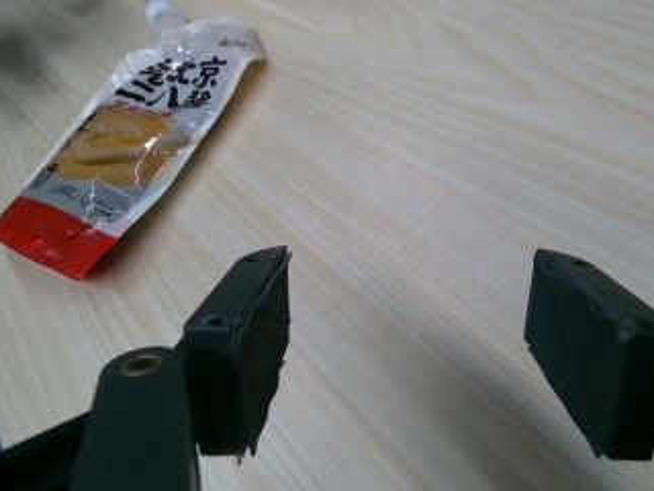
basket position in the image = not visible
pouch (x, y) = column 125, row 131
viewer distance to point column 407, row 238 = 16 centimetres
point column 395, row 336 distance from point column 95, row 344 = 12 centimetres
